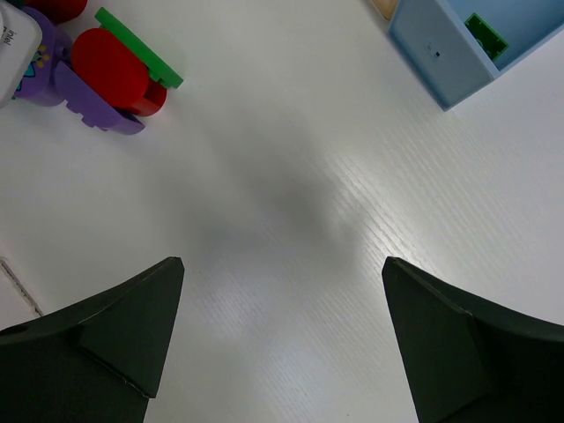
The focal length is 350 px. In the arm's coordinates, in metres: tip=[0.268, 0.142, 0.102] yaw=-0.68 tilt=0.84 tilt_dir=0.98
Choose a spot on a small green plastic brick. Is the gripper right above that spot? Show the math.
Small green plastic brick: at (161, 72)
Where the gripper would land: (299, 240)
Offset right in the picture ≈ -0.095 m
Offset up in the picture ≈ 0.122 m
Picture right, in the arm's axes = (cos(yaw), sin(yaw)) = (cos(-0.68), sin(-0.68)) = (0.778, -0.629)
Picture up, in the arm's axes = (-sin(yaw), cos(yaw)) = (0.629, 0.778)
Move = offset right × picture right + offset up × picture up = -0.095 × (0.778, -0.629) + 0.122 × (0.629, 0.778) = (0.003, 0.155) m
Goal = tip + move = (0.268, 0.142) + (0.003, 0.155) = (0.271, 0.297) m
Distance to move = √(0.003² + 0.155²) = 0.155 m
Lined up (within 0.02 m)? 0.155 ≥ 0.02, so no
